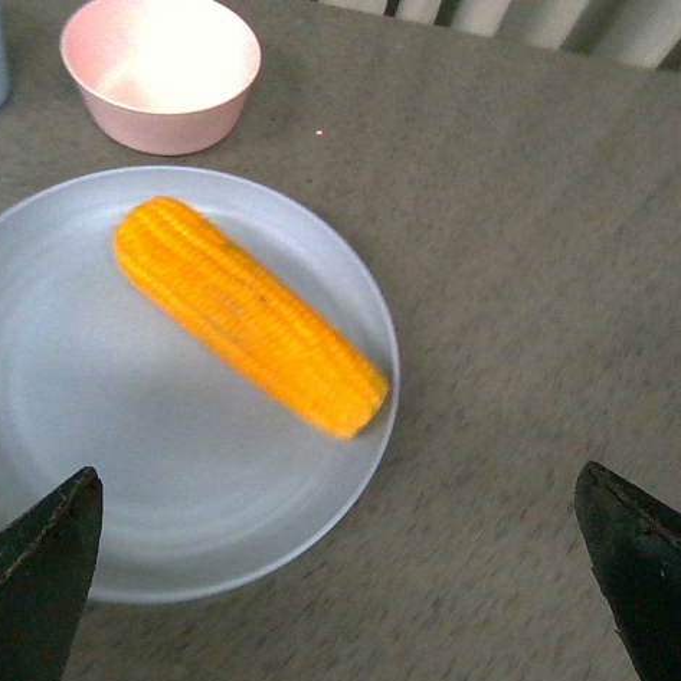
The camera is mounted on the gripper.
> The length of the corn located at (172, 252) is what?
15.0 centimeters.
